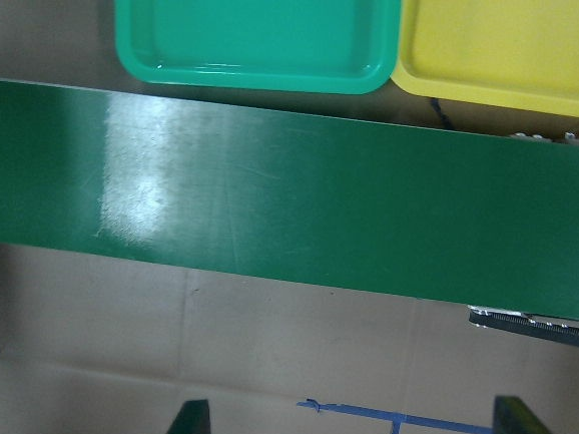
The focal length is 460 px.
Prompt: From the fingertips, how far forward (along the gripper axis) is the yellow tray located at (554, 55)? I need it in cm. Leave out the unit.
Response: 29.9

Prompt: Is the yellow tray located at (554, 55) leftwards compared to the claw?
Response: No.

